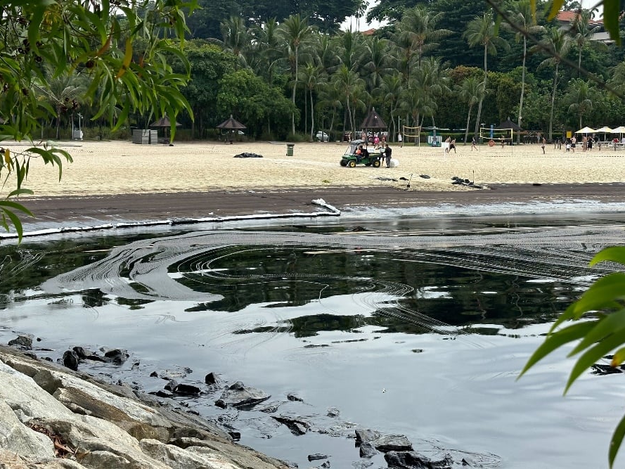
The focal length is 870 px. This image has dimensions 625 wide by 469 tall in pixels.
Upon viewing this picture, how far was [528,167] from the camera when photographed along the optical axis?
40417 mm

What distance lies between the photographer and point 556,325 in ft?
5.60

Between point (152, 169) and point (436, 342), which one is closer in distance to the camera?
point (436, 342)

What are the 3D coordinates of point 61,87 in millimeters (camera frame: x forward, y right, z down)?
(70309, -20159, -11804)

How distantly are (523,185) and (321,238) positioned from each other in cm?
1546

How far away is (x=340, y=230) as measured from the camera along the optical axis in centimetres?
1896

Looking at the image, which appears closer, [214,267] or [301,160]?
[214,267]

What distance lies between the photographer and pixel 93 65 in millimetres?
4525

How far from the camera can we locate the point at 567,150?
64909 mm

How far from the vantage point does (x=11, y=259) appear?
14.7m

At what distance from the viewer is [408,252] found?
15507 millimetres

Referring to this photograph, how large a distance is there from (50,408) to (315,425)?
87.2 inches

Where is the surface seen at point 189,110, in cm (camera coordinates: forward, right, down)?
(415, -58, -59)

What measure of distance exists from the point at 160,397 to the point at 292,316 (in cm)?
321

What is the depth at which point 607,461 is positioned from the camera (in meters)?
5.98

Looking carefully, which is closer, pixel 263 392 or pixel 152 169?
pixel 263 392

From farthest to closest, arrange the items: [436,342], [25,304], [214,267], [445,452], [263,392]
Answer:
[214,267]
[25,304]
[436,342]
[263,392]
[445,452]

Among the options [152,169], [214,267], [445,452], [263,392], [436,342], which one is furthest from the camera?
[152,169]

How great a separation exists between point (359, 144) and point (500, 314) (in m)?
28.3

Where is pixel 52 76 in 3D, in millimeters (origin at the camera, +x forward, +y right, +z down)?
(4513, -1341, -812)

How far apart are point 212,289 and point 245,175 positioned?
69.4 ft

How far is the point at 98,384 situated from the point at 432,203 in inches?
744

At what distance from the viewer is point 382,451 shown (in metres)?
6.20
